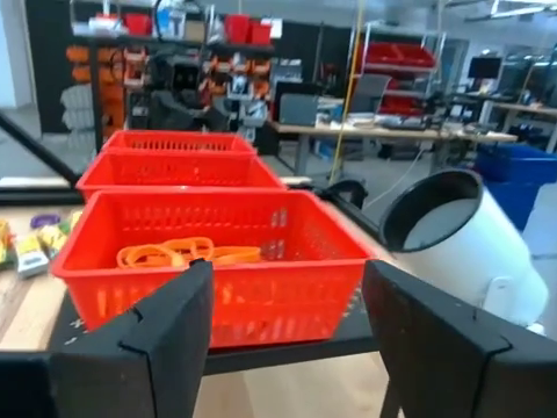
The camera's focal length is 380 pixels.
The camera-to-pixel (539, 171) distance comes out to 298.9cm.
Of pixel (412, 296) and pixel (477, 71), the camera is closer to pixel (412, 296).
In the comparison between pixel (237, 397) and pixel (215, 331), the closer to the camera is pixel (215, 331).
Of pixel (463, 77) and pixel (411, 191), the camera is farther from pixel (463, 77).
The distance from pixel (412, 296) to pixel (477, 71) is 577.3cm.
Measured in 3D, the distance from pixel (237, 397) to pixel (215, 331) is 21.0cm.
